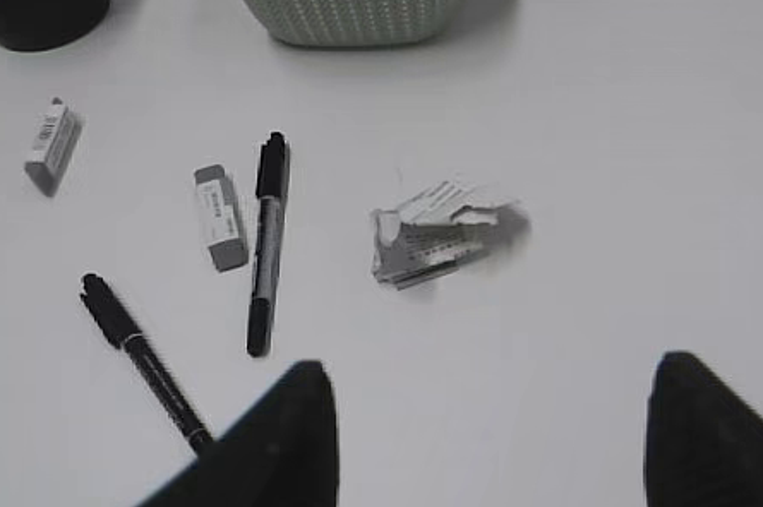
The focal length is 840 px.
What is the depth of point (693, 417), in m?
0.10
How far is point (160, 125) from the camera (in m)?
0.48
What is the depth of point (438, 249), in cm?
41.4
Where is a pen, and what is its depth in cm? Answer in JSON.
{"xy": [276, 153], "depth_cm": 45.6}
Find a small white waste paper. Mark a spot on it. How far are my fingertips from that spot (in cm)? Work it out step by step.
Where the fingertips would meet: at (494, 421), depth ≈ 12.1 cm
Small white waste paper: at (432, 233), depth ≈ 41.0 cm
Ahead = object depth - fingertip depth = 41.0 - 12.1 = 28.9 cm
Right of the fingertips ≈ -3.3 cm
Down from the fingertips ≈ -3.1 cm
Straight-line distance = sqrt(ahead^2 + right^2 + down^2) = sqrt(28.9^2 + (-3.3)^2 + (-3.1)^2) = 29.3 cm
